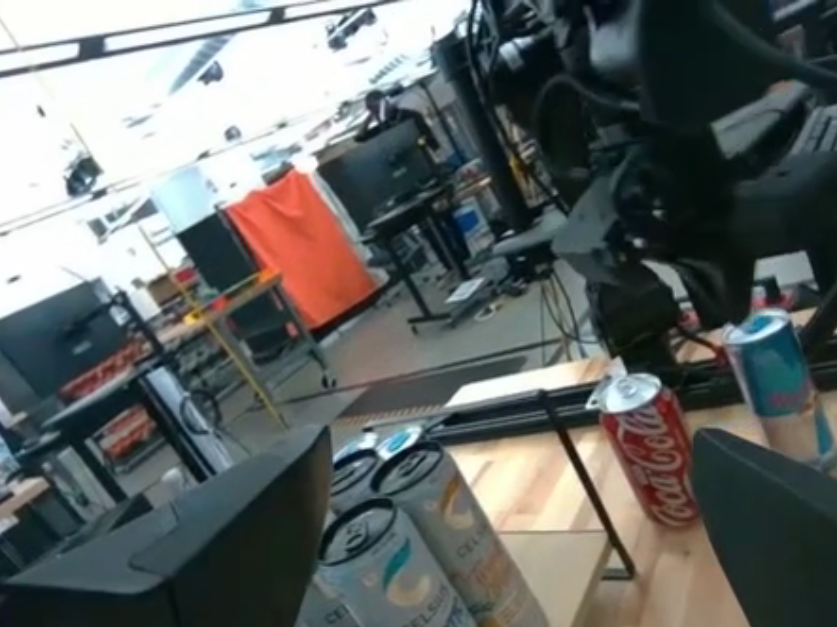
If I widen the canvas only on the side opposite where the slim blue can seen at (775, 378) lies relative to the gripper, do I extend the right or left edge? Answer in JSON.
=> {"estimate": "left"}
Seen through the front of a slide of this image, which side holds the slim blue can seen at (775, 378), left or right? Answer in JSON.
=> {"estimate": "right"}
